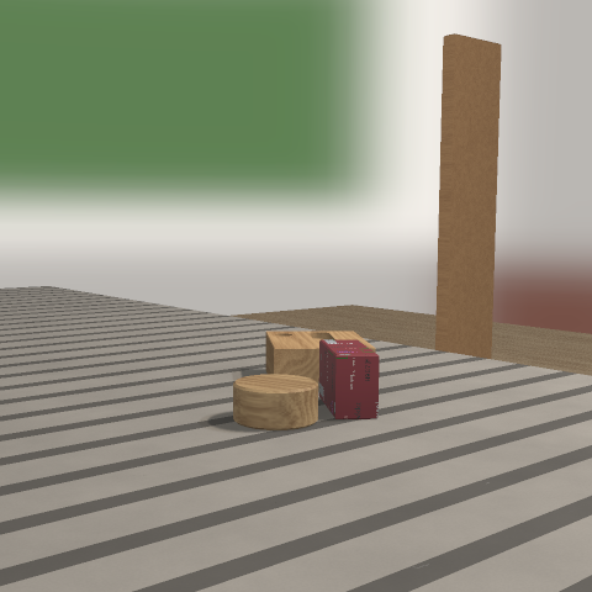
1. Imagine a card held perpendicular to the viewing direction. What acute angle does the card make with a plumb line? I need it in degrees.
~5°
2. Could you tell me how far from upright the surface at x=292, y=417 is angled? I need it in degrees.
~0°
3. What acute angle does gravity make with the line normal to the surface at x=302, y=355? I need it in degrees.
~89°
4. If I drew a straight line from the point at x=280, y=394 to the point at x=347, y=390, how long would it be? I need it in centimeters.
~4.4cm
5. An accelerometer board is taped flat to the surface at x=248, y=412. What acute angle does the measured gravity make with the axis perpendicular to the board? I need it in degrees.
~90°
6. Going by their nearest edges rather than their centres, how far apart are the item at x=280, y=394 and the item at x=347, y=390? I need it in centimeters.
~0.9cm
